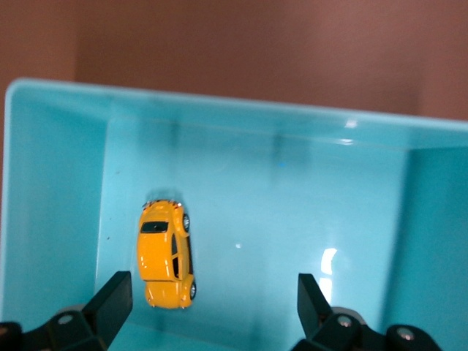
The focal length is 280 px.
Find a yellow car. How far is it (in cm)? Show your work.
Location: (163, 245)
Edge pixels: (158, 199), (170, 308)
Size in pixels = √((170 − 158)² + (308 − 199)²) = 110 px
Real size ≈ 10.3 cm
Distance = focal length × real size / size in pixels = 280 × 10.3 / 110 = 26.2 cm
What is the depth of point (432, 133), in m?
0.175
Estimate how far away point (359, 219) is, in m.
0.254
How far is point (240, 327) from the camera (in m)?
0.282
